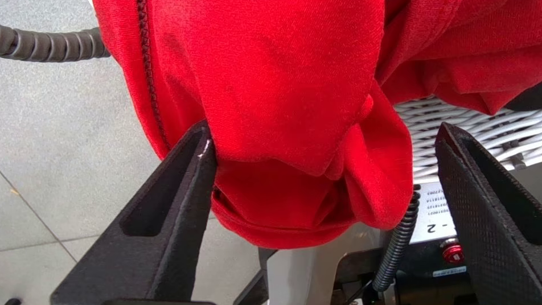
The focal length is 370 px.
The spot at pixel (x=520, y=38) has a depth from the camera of 12.5 cm.
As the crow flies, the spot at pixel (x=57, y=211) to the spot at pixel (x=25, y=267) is 22.7 cm.
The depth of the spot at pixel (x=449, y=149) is 11.5 cm.
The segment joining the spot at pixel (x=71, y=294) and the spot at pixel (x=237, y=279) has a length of 85.6 cm.
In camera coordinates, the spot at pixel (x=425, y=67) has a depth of 16.4 cm.
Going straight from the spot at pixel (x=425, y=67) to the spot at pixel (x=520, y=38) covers 4.3 cm.
